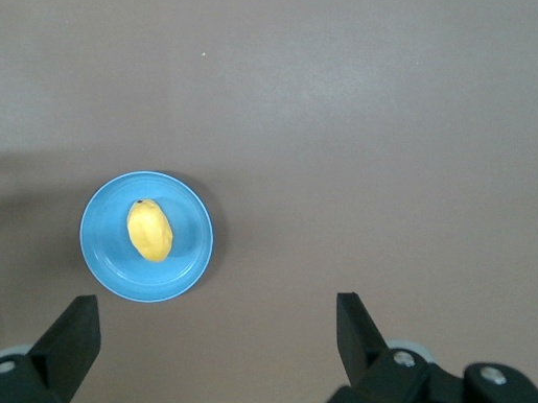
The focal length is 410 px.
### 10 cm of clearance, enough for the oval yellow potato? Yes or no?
Yes.

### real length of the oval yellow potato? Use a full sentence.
Taking its longest dimension, the oval yellow potato measures about 8.8 cm.

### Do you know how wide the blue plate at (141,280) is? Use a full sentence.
The width across the blue plate at (141,280) works out to 19.5 cm.

